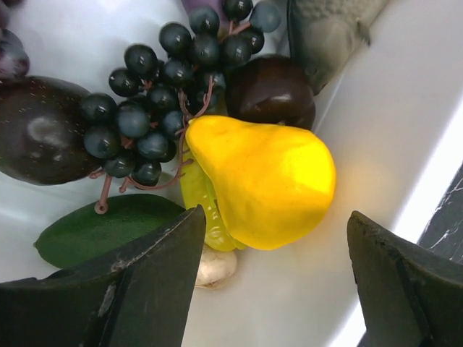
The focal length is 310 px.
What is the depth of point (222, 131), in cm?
17.0
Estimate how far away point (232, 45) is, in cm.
18.2
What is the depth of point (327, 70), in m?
0.211
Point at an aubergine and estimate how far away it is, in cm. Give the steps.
Pixel: (32, 122)
Endpoints: (27, 77), (43, 185)
Size in pixels = √((43 − 27)² + (185 − 77)²) = 109 px
Physical size ≈ 5.9 cm
Distance from the camera = focal length × physical size ÷ size in pixels = 310 × 5.9 ÷ 109 = 16.8 cm
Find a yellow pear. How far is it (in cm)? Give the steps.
Pixel: (265, 162)
Endpoints: (246, 122), (300, 238)
Size in pixels = √((300 − 246)² + (238 − 122)²) = 128 px
Physical size ≈ 6.8 cm
Distance from the camera = focal length × physical size ÷ size in pixels = 310 × 6.8 ÷ 128 = 16.5 cm
